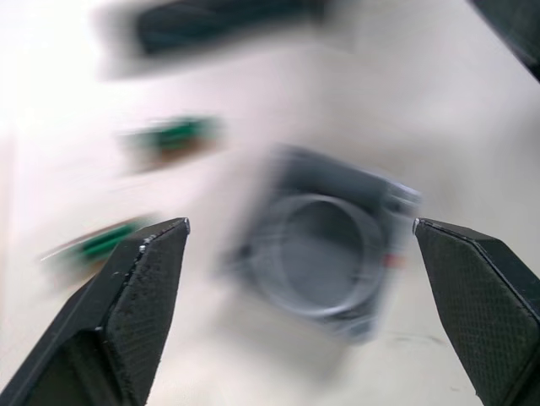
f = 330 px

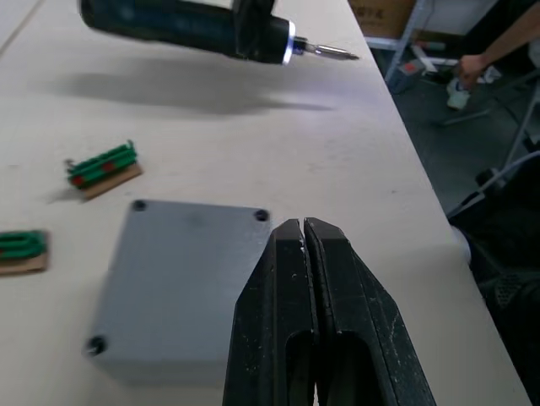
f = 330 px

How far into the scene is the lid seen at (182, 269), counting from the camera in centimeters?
14.9
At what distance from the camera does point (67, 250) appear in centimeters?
20.5
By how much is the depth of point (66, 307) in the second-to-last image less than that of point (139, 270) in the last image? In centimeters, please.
8.6
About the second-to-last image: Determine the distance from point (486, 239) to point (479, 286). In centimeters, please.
1.2
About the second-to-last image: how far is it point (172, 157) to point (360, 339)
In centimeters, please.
16.4
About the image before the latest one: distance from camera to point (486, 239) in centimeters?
7.6
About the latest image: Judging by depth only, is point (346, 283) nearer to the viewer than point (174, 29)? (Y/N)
Y
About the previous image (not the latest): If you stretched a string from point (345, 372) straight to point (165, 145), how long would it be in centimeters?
18.2
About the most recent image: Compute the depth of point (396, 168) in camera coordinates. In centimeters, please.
29.1
